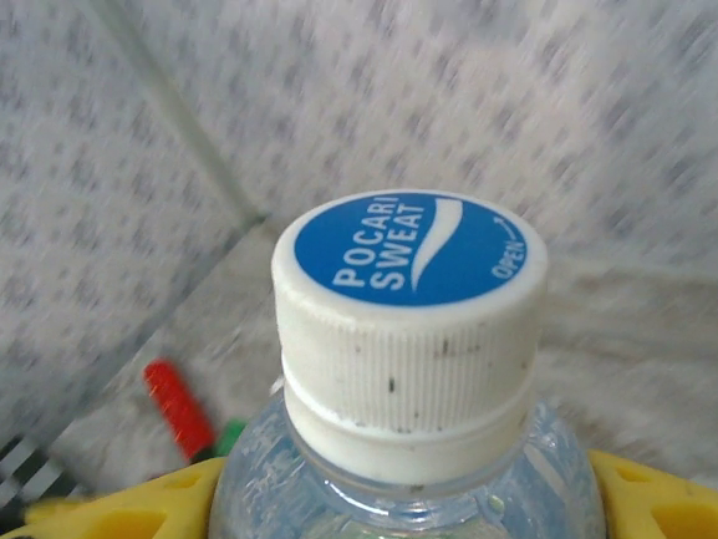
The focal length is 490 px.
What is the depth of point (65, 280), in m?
0.695
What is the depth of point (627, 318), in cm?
50.8
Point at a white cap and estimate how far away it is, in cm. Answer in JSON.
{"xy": [411, 291], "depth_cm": 6.3}
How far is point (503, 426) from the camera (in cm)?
7.1
